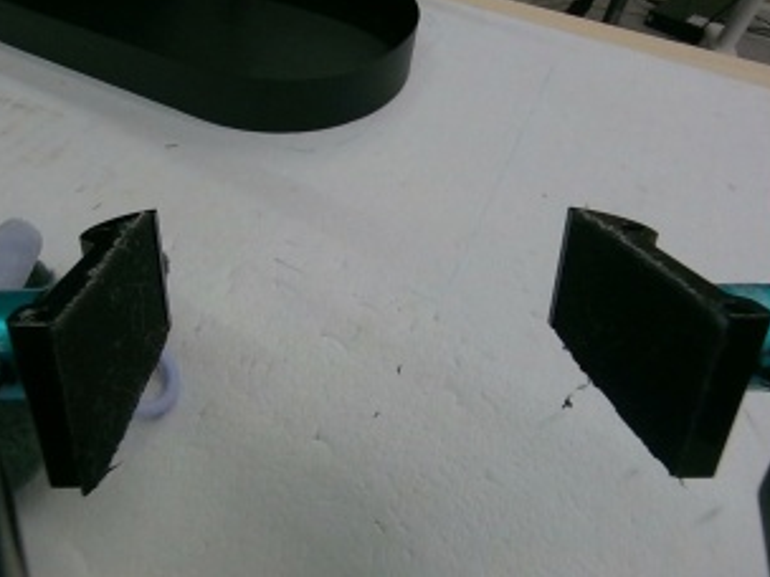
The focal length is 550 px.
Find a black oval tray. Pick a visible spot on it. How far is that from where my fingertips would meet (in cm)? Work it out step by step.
Where the fingertips would meet: at (359, 315), depth ≈ 11.2 cm
Black oval tray: at (269, 51), depth ≈ 32.3 cm
Ahead = object depth - fingertip depth = 32.3 - 11.2 = 21.1 cm
Right of the fingertips ≈ -3.5 cm
Down from the fingertips ≈ -14.0 cm
Total distance = sqrt(ahead^2 + right^2 + down^2) = sqrt(21.1^2 + (-3.5)^2 + (-14.0)^2) = 25.6 cm
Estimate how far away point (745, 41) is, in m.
1.639
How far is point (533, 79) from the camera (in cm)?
31.3
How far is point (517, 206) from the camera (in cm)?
24.2
